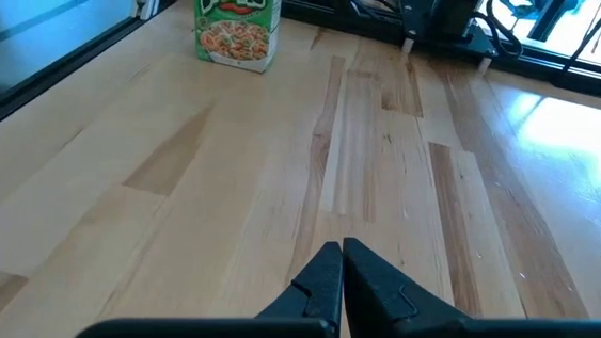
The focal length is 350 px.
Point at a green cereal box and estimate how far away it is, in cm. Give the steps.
Position in the image: (236, 22)
Opposite edges: (195, 36), (277, 36)
Size in the image = 277 − 195 = 82 px
Real size ≈ 7.8 cm
Distance from the camera = focal length × real size ÷ size in the image = 350 × 7.8 ÷ 82 = 33.3 cm
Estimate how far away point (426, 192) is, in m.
0.267
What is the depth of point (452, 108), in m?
0.372
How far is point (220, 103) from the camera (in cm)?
30.1
